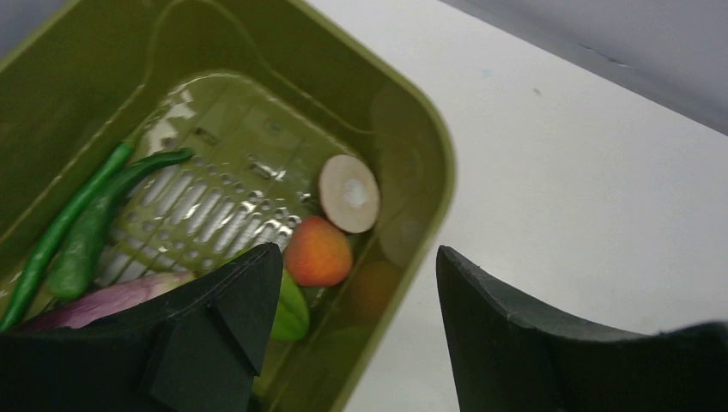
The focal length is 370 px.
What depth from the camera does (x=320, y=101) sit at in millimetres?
369

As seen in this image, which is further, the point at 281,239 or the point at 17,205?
the point at 281,239

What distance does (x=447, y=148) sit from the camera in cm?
28.2

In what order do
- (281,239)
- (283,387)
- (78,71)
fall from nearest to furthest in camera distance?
(78,71)
(283,387)
(281,239)

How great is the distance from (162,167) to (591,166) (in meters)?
0.55

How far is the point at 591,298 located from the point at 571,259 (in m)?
0.06

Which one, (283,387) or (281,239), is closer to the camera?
(283,387)

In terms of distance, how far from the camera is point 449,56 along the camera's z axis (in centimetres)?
48.9

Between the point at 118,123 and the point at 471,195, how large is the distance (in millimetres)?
385

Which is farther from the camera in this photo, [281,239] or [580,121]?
[580,121]

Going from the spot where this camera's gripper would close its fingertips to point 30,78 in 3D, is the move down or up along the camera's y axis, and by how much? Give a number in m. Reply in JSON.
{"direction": "up", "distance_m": 0.097}

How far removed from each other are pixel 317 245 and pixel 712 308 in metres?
0.63

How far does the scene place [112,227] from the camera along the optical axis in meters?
0.34

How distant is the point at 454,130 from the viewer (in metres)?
0.48

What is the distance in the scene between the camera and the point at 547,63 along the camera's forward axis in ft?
1.76

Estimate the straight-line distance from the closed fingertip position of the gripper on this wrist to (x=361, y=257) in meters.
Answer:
0.22

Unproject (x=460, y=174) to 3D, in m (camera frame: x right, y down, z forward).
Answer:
(0.115, -0.045, 0.470)

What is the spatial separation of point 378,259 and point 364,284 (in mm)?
26

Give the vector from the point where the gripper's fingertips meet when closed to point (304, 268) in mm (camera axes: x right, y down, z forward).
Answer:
(-54, 36, 186)

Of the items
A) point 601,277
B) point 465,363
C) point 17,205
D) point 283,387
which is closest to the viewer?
point 465,363

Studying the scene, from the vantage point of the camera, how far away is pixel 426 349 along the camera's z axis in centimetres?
42.8

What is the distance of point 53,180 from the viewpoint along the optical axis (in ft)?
0.99

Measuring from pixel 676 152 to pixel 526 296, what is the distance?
685 millimetres

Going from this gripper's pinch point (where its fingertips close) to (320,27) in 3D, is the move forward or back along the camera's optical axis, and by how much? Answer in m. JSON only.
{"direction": "forward", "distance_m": 0.126}

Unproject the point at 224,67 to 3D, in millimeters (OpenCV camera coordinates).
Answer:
(-149, -147, 382)

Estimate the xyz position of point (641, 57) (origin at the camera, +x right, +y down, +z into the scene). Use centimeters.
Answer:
(41.5, -23.3, 56.0)

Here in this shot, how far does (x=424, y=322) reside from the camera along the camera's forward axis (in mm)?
431
